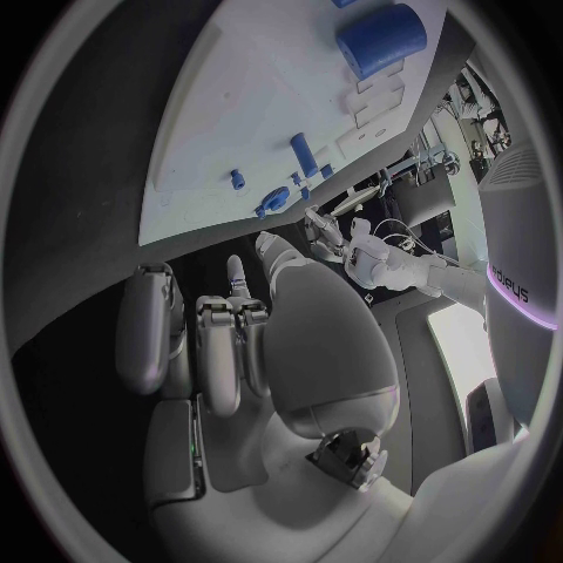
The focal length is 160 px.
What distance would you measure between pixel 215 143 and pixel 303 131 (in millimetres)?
95

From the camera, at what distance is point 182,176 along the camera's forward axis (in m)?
0.100

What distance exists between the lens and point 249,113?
8.6 cm

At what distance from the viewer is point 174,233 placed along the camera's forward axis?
7.77 inches

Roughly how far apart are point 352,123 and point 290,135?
118mm

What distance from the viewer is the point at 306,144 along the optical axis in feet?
0.449

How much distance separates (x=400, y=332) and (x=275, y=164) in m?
3.440

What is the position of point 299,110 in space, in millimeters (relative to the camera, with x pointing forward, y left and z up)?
(108, -20, 121)

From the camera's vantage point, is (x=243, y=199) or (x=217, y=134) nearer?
(x=217, y=134)

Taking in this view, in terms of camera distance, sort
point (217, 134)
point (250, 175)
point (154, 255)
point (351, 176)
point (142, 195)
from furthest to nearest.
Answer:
point (351, 176)
point (154, 255)
point (250, 175)
point (142, 195)
point (217, 134)

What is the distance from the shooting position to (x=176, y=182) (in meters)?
0.101

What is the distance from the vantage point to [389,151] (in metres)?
0.355

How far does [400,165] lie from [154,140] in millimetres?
1664

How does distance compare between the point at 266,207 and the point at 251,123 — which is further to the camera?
the point at 266,207

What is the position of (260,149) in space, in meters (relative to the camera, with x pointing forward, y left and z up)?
(0.130, 0.016, 0.101)

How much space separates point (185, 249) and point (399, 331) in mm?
3510

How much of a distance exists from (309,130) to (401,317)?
365.8 cm

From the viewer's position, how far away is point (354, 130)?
0.178 meters

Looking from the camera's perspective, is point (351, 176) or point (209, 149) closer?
point (209, 149)

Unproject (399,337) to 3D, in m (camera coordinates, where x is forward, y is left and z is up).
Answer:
(2.426, -2.346, -0.867)

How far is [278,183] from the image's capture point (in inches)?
9.93

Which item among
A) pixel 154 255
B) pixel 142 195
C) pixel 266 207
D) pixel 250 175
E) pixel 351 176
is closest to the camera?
pixel 142 195

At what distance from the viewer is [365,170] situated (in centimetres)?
46.4
